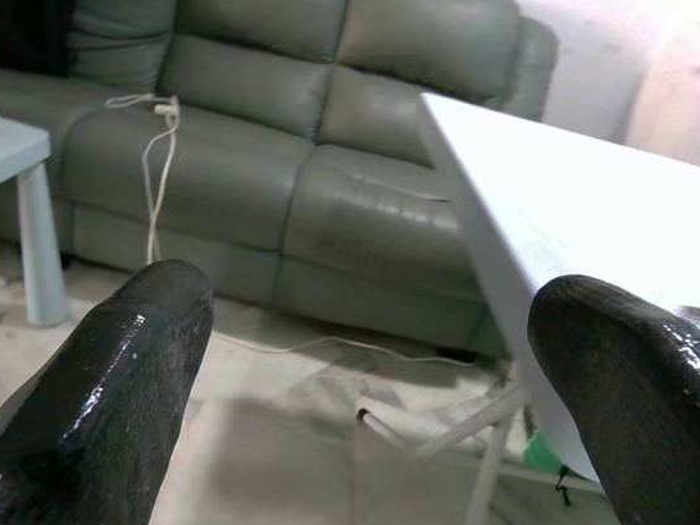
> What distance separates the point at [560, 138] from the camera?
~83.7 cm
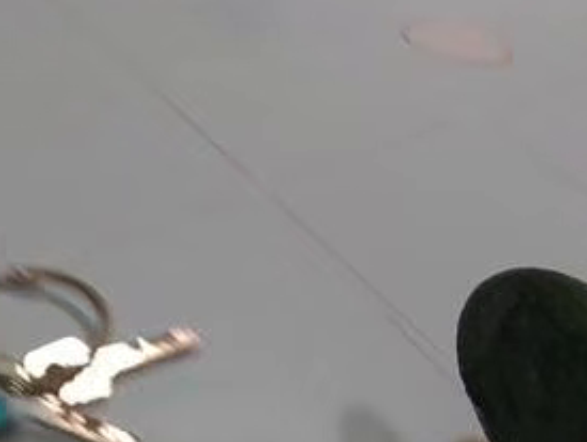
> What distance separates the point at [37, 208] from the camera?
~22.2 cm
